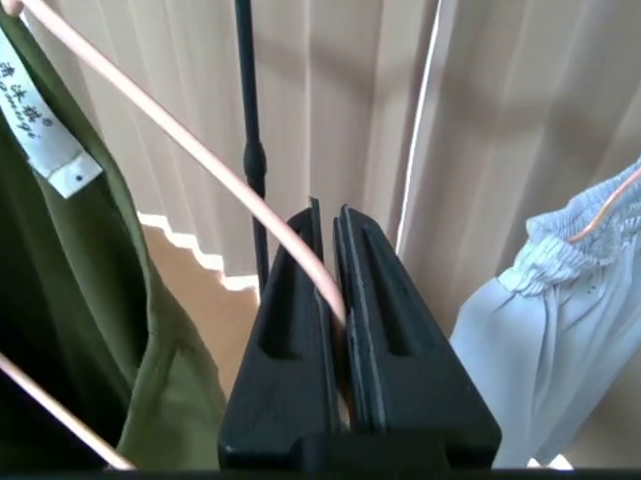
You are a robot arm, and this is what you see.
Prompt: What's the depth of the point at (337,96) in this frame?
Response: 71.1 centimetres

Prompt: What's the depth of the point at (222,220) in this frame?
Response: 113.2 centimetres

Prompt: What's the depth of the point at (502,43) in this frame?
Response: 54.8 centimetres

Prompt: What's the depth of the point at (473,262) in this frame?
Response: 81.2 centimetres

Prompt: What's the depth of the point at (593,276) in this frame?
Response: 33.7 centimetres

